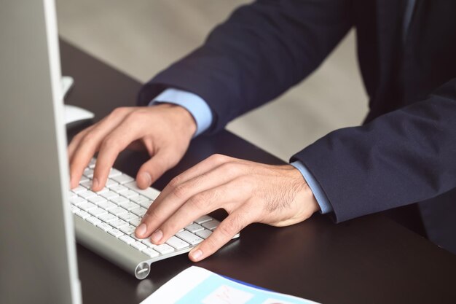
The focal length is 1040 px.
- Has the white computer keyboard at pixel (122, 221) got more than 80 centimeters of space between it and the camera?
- yes
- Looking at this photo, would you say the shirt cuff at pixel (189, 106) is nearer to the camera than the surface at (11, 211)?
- no
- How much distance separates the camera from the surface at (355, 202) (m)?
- The depth is 1.160 meters.
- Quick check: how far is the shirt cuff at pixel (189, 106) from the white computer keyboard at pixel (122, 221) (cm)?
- Best guess: 29.5 centimeters.
